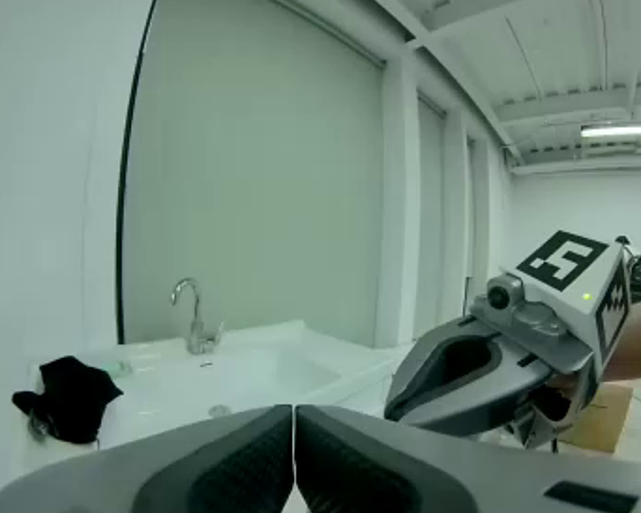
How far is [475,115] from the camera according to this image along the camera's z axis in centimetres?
288.8

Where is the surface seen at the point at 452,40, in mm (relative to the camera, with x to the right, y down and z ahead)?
(1118, -1760, 1939)

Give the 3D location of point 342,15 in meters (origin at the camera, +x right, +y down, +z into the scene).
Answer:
(0.175, -1.522, 1.505)

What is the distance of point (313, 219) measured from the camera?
1.484 metres

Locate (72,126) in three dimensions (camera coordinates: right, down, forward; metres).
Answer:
(-0.706, -0.393, 0.601)

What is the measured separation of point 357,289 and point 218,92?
131.2 centimetres

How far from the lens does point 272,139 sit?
1.295m

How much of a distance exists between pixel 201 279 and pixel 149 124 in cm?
63.8

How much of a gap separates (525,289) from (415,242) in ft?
5.930

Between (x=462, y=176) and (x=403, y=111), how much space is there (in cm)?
103.9

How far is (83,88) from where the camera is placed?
0.607 m

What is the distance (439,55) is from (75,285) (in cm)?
271.5

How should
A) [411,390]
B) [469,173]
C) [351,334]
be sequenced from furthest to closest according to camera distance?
1. [469,173]
2. [351,334]
3. [411,390]

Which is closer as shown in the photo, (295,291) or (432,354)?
(432,354)

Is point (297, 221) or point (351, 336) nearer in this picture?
point (297, 221)

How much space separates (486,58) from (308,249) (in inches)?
95.91

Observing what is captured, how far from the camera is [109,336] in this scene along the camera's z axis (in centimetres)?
69.8

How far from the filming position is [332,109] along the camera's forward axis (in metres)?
1.590

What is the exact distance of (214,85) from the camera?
1073mm

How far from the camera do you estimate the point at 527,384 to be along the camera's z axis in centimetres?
14.1

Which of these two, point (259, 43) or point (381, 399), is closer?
point (381, 399)

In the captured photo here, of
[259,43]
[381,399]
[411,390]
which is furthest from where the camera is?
[259,43]

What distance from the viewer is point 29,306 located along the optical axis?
53.7 centimetres
